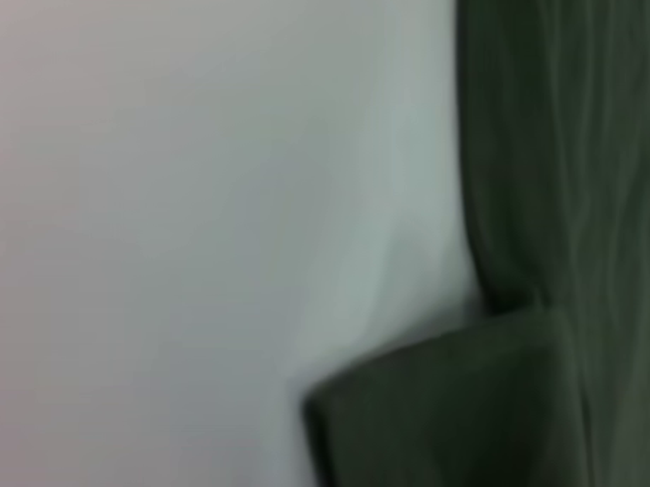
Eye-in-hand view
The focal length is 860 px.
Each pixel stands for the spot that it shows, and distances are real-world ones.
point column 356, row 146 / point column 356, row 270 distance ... 3 centimeters.
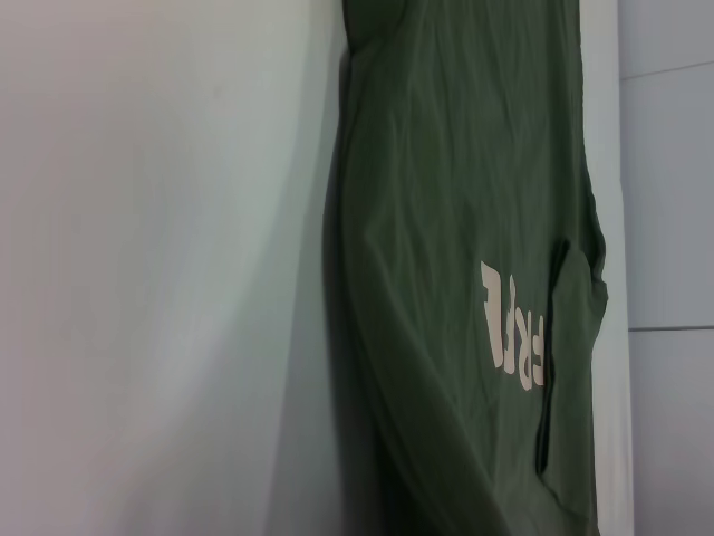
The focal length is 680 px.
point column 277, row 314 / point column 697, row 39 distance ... 100 centimeters.
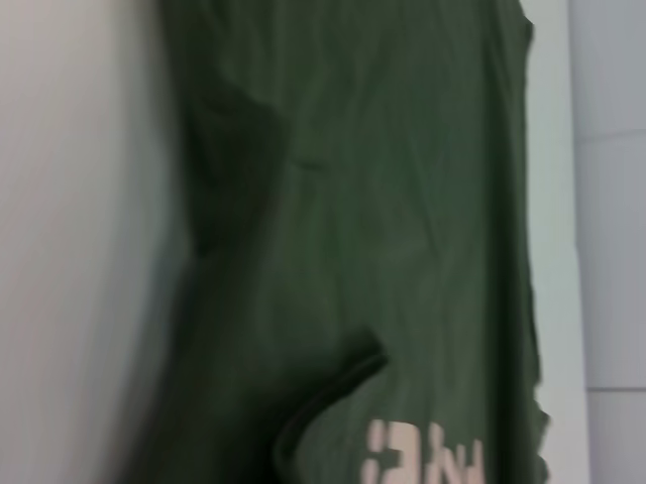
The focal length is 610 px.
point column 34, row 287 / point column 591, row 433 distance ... 84 centimeters.
